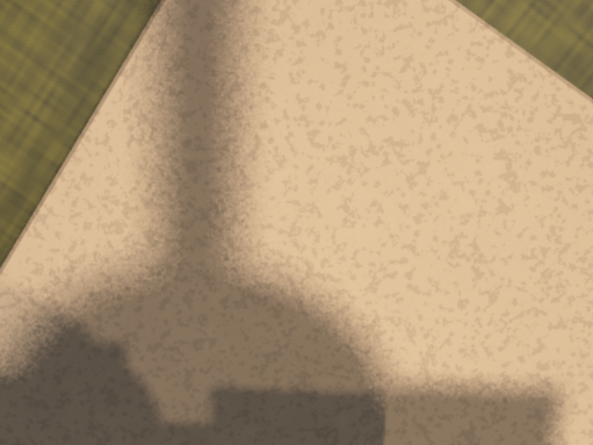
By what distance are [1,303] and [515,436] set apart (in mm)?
112

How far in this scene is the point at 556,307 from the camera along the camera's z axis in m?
0.167

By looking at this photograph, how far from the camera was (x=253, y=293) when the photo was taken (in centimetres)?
16.5

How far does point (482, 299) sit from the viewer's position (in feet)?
0.545

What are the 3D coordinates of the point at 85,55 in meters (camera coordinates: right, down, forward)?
(-0.049, -0.039, 0.186)

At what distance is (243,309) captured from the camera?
166 mm

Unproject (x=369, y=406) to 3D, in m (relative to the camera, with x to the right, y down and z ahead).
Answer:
(0.016, 0.039, 0.172)

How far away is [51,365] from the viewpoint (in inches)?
6.62

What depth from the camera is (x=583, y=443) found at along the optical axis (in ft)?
0.576

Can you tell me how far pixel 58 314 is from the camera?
0.165m

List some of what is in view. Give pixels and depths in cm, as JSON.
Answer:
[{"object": "box", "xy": [349, 279], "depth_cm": 16.5}]

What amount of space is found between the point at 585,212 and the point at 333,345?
57 mm

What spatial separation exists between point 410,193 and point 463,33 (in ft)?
0.105

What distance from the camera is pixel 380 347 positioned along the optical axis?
6.64 inches
